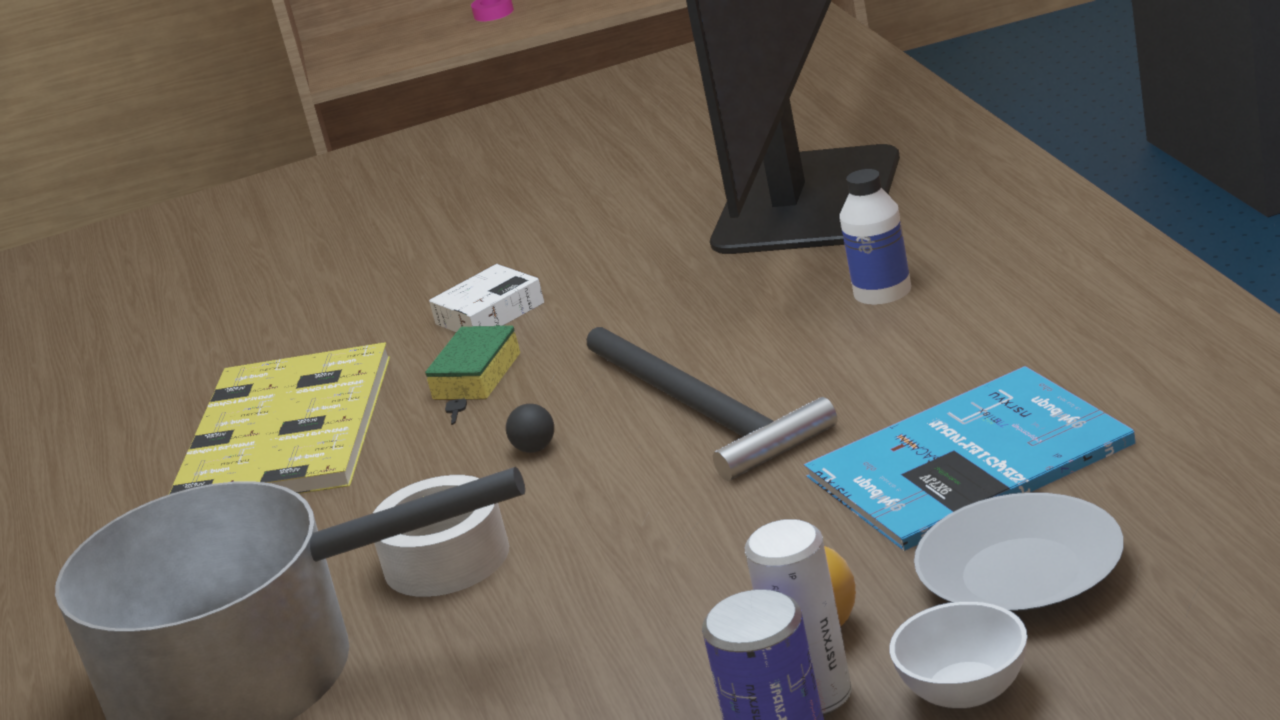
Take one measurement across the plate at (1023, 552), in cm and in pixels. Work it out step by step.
True size ≈ 15.0 cm
Edge pixels: (916, 552), (1121, 552)
Size in the image = 1121 - 916 = 205 px
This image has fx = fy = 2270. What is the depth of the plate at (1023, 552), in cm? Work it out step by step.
Depth = focal length · true size / size in the image = 2270 · 15.0 / 205 = 166.1 cm
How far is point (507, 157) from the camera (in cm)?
260.7
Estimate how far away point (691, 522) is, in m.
1.829
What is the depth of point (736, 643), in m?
1.456
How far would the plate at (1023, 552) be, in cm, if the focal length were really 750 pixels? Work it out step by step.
Depth = focal length · true size / size in the image = 750 · 15.0 / 205 = 54.9 cm
